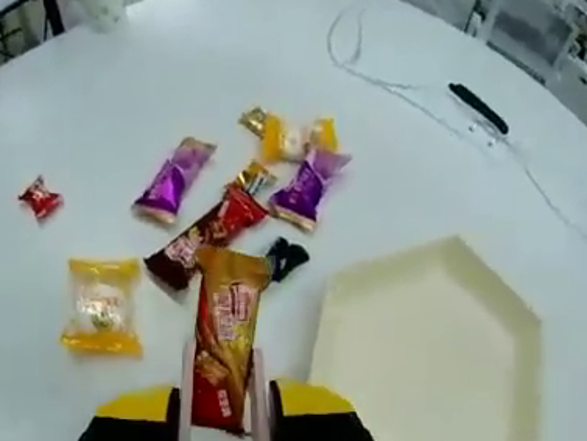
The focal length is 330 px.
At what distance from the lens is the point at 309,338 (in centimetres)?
21.0

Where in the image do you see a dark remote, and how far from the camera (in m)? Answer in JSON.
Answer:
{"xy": [477, 108], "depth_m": 0.425}

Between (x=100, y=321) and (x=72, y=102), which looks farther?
(x=72, y=102)

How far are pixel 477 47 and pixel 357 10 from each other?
0.34 m

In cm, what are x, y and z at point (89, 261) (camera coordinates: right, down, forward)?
(-14.4, 2.9, 20.1)

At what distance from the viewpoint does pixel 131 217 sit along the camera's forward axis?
240 mm

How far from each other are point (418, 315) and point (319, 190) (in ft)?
0.41

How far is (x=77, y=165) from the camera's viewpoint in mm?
261

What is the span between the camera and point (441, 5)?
1566 mm

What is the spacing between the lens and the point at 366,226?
0.893 feet

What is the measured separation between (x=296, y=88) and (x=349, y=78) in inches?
3.47

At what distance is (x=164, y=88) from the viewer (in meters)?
0.35

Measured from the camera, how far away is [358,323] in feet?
0.72

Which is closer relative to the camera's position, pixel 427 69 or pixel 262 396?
pixel 262 396

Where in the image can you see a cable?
(405, 86)

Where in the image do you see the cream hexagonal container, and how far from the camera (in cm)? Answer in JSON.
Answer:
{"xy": [430, 360], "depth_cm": 21.0}

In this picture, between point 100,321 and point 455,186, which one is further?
point 455,186

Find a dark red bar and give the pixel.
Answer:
[203, 239]

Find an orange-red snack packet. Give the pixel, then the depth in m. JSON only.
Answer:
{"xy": [224, 334], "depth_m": 0.128}

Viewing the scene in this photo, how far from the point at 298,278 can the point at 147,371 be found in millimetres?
122

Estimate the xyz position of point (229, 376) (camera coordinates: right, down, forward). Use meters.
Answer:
(-0.024, 0.063, 0.121)

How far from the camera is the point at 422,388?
0.648 ft

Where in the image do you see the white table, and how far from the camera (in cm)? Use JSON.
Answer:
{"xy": [109, 78], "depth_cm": 35.3}
